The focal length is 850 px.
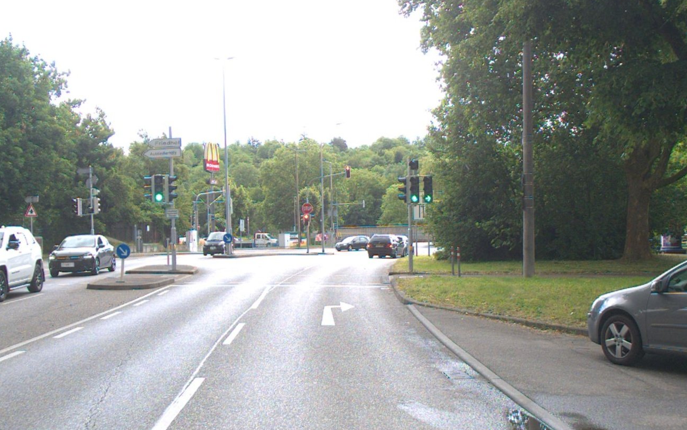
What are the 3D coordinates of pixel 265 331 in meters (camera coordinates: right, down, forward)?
(-1.33, 1.87, 14.32)

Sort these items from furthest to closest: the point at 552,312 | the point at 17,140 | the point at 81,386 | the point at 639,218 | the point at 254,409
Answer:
1. the point at 17,140
2. the point at 639,218
3. the point at 552,312
4. the point at 81,386
5. the point at 254,409

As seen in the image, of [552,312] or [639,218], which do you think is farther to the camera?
[639,218]

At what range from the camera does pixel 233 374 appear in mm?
9979

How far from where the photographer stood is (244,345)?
1252 cm

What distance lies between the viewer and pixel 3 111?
61992mm

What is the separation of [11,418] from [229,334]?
6579 millimetres

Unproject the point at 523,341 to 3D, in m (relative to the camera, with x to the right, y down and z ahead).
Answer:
(2.68, 1.80, 12.69)

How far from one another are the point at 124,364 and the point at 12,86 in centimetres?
5407

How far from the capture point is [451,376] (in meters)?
10.2

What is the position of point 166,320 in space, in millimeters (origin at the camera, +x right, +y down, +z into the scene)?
(-3352, 1899, 16108)

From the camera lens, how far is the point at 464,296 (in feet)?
60.1

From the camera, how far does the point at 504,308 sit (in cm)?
1604

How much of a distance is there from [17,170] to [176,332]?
4726 cm

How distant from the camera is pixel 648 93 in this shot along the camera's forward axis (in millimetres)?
16673

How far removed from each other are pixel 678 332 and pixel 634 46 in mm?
10430

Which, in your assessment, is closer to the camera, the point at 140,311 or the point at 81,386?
the point at 81,386

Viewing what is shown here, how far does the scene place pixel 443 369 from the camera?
34.8 feet

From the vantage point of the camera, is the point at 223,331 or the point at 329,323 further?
the point at 329,323

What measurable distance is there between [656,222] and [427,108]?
11525 mm

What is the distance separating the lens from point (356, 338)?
13510mm

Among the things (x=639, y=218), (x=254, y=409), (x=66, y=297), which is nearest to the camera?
(x=254, y=409)

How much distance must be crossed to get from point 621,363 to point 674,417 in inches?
125
